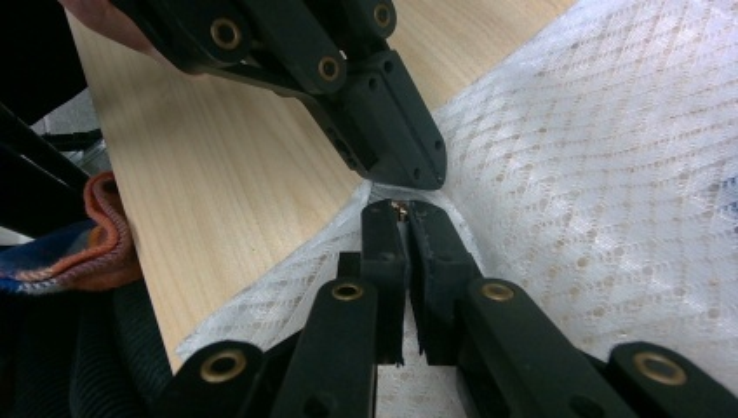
Q: What distance separates the spot at pixel <127, 96> from the camera in m? Tell me briefly.
A: It's 0.189 metres away.
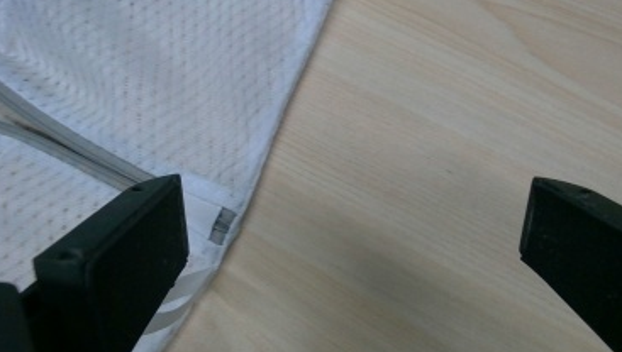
Q: What distance separates the spot at pixel <195, 165> from the camera in m? Tell me briefly.
A: It's 0.171 metres away.
